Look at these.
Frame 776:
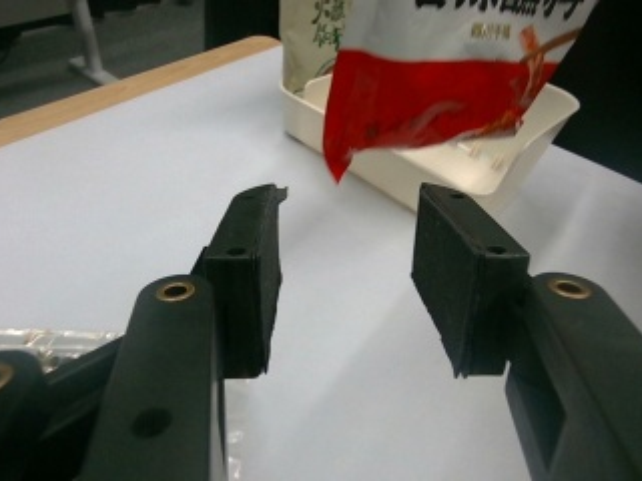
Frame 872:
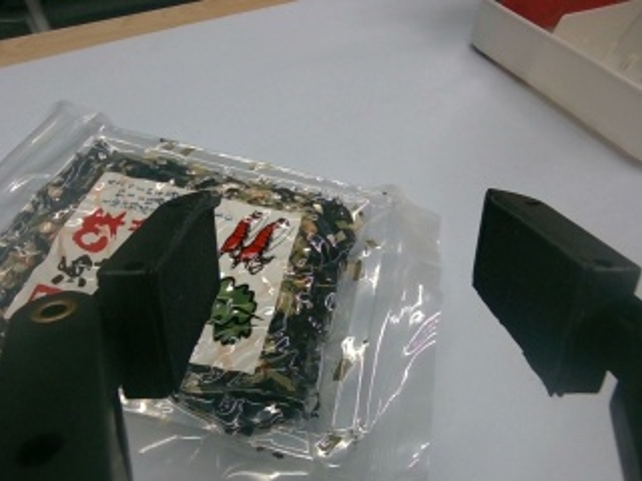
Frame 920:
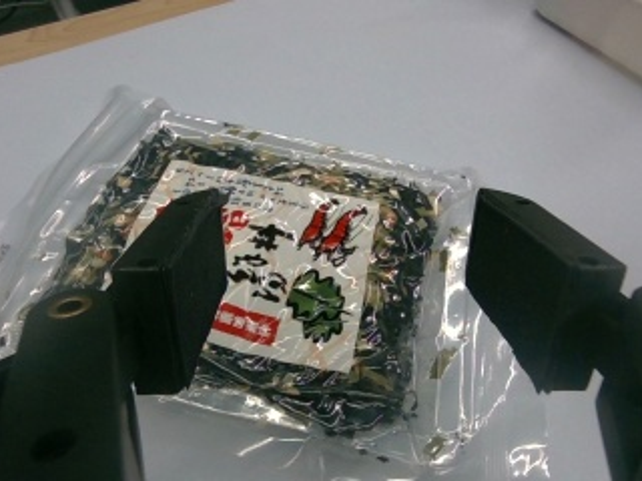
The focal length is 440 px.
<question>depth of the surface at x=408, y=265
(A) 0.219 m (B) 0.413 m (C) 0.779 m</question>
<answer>(A) 0.219 m</answer>
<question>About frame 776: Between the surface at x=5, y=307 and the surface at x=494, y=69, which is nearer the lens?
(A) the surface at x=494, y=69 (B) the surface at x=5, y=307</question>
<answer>(A) the surface at x=494, y=69</answer>
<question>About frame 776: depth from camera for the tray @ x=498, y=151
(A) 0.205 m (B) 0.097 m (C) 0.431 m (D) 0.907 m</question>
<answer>(C) 0.431 m</answer>
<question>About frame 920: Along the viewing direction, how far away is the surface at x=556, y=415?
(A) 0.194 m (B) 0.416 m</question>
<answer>(A) 0.194 m</answer>
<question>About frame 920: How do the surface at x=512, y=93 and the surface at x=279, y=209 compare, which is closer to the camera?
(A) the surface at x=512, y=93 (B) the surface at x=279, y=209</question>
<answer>(B) the surface at x=279, y=209</answer>
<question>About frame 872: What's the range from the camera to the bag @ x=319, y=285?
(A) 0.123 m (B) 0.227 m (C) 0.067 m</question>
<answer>(B) 0.227 m</answer>
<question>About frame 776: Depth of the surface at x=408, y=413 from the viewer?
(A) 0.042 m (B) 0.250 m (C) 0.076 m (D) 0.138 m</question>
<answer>(B) 0.250 m</answer>
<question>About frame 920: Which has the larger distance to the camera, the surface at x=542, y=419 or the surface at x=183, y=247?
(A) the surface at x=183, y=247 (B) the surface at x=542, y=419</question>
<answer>(B) the surface at x=542, y=419</answer>
